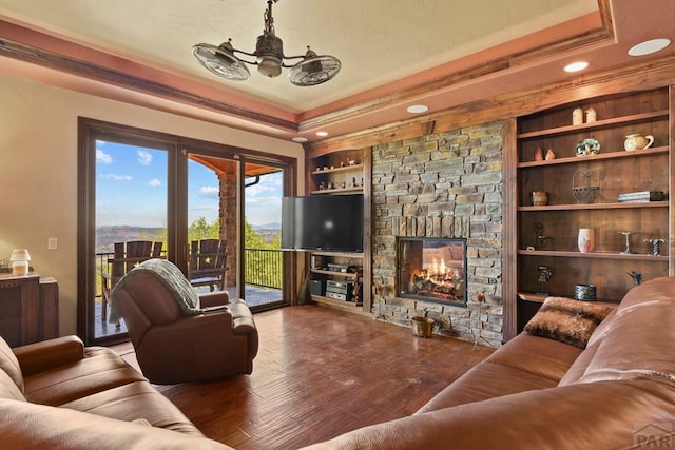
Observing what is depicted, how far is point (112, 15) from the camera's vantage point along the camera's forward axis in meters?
2.55

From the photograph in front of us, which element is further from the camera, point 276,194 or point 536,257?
point 276,194

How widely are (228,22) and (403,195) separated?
2760 millimetres

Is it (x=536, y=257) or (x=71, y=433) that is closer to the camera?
(x=71, y=433)

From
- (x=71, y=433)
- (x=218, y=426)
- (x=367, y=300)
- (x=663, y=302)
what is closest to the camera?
(x=71, y=433)

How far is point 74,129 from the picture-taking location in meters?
3.37

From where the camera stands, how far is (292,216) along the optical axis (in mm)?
5070

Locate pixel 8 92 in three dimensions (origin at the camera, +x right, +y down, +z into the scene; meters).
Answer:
(-3.03, -1.23, 3.03)

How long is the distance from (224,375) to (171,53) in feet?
9.78

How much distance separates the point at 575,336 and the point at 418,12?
259 cm

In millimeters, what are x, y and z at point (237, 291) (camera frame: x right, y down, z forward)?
(-1459, 973, 4801)

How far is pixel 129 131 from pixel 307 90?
6.86 ft

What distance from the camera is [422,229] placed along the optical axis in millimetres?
4195

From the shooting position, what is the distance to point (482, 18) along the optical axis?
8.54 ft

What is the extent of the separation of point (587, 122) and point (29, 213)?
17.8 ft

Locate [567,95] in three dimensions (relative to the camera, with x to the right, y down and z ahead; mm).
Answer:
(2218, -1249, 3156)

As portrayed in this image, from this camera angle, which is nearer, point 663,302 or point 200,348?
point 663,302

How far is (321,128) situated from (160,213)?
93.8 inches

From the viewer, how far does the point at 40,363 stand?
1.89 m

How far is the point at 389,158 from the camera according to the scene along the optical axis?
4520mm

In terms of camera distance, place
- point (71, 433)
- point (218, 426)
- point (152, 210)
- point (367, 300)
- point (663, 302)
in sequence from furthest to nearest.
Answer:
point (367, 300)
point (152, 210)
point (218, 426)
point (663, 302)
point (71, 433)

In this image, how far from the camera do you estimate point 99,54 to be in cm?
303

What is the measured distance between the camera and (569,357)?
78.0 inches
